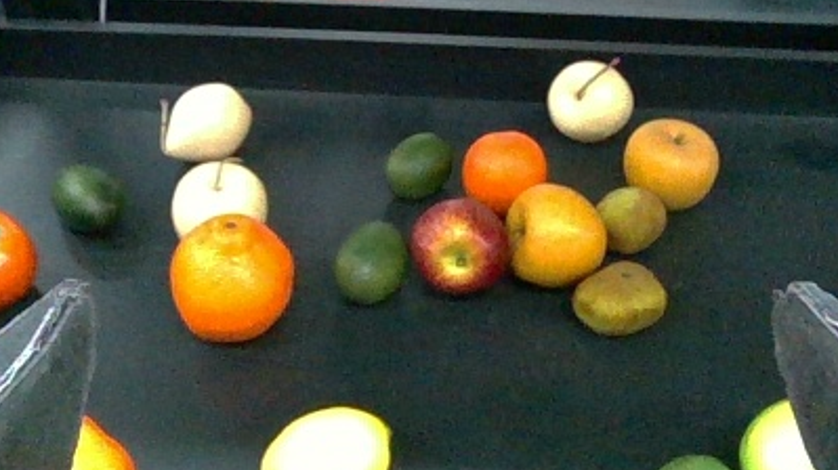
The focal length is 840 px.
<question>Check the wrist cam and decide if the hand goes up or down to aim at the lemon.</question>
<answer>down</answer>
<question>right of the claw: the lemon? Yes or no?</question>
<answer>no</answer>
<question>remaining gripper advance to the lemon?</question>
<answer>approximately 25.3 centimeters</answer>
